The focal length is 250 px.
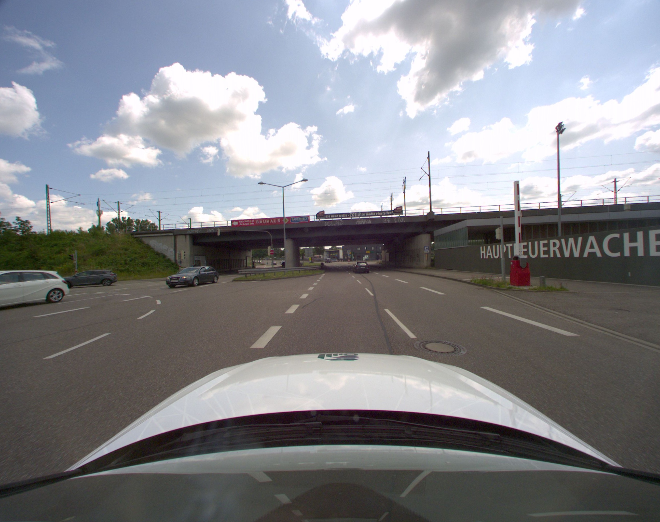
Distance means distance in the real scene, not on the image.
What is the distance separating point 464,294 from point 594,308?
13.7 feet

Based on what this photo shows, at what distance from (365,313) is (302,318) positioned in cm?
185

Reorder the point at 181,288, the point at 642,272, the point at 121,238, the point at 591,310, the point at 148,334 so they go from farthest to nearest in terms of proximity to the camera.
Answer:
the point at 121,238, the point at 181,288, the point at 642,272, the point at 591,310, the point at 148,334

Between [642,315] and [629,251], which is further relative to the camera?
[629,251]

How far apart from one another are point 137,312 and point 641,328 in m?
13.2

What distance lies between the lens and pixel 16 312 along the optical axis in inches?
369

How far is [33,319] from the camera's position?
7.40 m

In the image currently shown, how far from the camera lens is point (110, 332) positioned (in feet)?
18.6

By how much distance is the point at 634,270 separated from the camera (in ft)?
34.4

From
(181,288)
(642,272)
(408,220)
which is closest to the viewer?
(642,272)

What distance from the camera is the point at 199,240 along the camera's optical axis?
3976 cm

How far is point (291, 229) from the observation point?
37836mm

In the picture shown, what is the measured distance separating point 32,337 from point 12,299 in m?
7.75

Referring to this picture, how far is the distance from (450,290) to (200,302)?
37.4ft

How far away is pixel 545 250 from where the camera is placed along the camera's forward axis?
49.0 feet

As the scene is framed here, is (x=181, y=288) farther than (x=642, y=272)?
Yes

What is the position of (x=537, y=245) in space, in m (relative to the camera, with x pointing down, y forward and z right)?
(-0.85, 15.50, 12.71)

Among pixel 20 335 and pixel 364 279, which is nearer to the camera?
pixel 20 335

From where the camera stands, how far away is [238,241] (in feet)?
130

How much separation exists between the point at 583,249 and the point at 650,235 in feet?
8.76

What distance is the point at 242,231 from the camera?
120 feet

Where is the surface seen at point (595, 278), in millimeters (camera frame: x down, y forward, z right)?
(931, 12061, 12755)

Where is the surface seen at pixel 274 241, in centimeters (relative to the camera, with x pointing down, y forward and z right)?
(-305, 4214, -1018)
